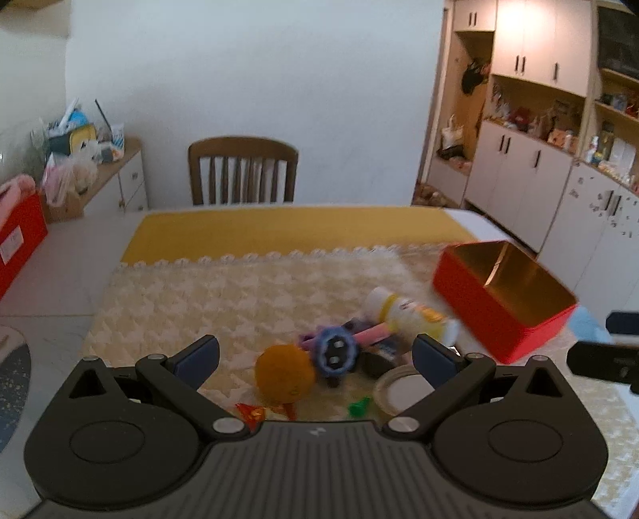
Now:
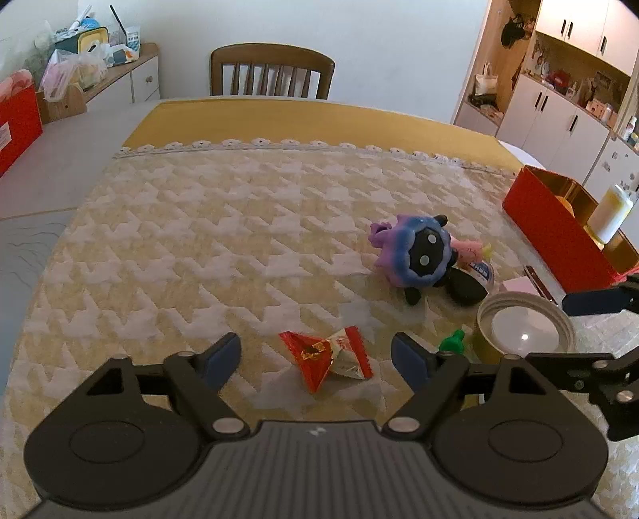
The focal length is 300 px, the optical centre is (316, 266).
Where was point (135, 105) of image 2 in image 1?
[125, 215]
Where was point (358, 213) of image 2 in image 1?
[297, 316]
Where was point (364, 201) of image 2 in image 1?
[304, 305]
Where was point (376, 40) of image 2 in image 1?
[336, 121]
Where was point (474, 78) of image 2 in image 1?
[440, 132]
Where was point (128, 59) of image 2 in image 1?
[115, 157]
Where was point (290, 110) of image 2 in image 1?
[252, 220]
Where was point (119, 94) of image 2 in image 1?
[110, 194]
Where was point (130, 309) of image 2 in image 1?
hidden
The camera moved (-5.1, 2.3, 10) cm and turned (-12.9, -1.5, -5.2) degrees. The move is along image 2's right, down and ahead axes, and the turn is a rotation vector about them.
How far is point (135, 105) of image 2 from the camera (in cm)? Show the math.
In image 1: (125, 215)
Lens distortion: too large to triangulate
Estimated depth ≈ 39.6 cm
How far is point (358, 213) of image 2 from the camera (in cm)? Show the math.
In image 1: (297, 316)
Lens distortion: small
With the camera's turn undone = (297, 316) rotated by (12.9, 1.5, 5.2) degrees = (304, 246)
Disparity in x = 304 - 358 = -54 px
Pixels from centre = 304 - 316 = -12 px
Depth = (focal length · move right - pixels from centre · move ahead) / disparity = (300 · (-5.1) - (-12) · 10) / (-54) = (-1530 - (-120)) / (-54) = -1410 / (-54) = 26.1 cm
